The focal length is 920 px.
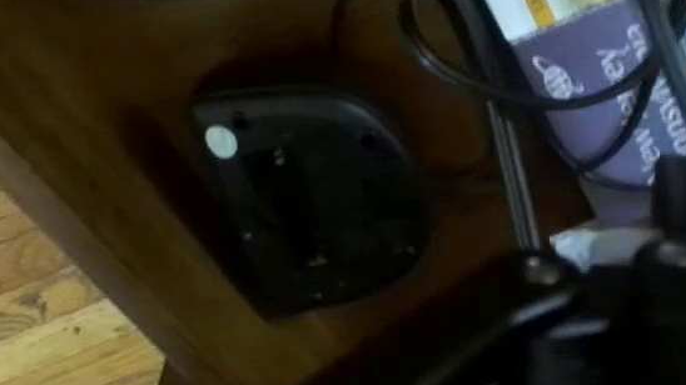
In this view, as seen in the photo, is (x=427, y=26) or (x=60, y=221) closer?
(x=60, y=221)

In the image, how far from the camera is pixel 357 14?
0.325m

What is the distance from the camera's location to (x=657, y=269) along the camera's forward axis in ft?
0.392

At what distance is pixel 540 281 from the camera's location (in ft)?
0.380

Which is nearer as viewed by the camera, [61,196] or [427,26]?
[61,196]

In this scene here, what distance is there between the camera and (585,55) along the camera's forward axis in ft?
1.042

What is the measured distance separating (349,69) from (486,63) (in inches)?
1.97

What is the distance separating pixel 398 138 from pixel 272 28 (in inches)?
2.49

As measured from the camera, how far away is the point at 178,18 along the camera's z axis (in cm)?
33.0

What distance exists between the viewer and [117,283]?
1.005ft

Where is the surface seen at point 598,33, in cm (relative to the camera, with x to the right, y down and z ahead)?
(9.0, -5.6, 31.2)

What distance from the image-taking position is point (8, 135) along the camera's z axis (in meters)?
0.280

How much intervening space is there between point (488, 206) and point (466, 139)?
0.111ft

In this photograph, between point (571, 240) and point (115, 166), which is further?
point (571, 240)

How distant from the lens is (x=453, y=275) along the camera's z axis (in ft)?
1.284

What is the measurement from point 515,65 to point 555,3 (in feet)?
0.100

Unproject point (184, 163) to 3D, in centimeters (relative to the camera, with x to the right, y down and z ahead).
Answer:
(-5.7, -1.2, 36.3)

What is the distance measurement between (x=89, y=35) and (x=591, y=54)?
175mm

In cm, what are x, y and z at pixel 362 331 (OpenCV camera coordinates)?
(0.9, 5.8, 39.4)

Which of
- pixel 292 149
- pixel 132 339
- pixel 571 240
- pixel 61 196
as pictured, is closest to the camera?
pixel 61 196

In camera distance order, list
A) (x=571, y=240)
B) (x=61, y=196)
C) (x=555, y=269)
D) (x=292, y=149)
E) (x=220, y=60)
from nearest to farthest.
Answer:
1. (x=555, y=269)
2. (x=61, y=196)
3. (x=292, y=149)
4. (x=220, y=60)
5. (x=571, y=240)

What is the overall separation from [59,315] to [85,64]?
0.767 metres

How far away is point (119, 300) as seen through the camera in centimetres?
31.0
